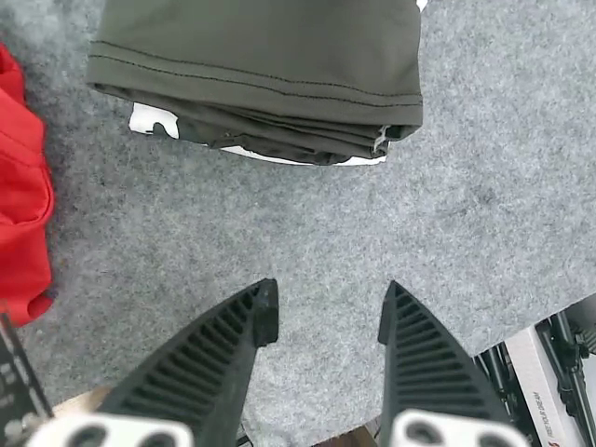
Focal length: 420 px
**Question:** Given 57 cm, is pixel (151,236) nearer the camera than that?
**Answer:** Yes.

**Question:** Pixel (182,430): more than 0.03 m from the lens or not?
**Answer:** Yes.

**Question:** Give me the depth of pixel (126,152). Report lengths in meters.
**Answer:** Its depth is about 0.227 m.

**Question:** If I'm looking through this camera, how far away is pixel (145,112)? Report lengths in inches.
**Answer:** 8.4 in from the camera.

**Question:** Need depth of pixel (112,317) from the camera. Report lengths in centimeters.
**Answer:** Its depth is about 23.4 cm.

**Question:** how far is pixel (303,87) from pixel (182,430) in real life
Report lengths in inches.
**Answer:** About 6.3 in apart.

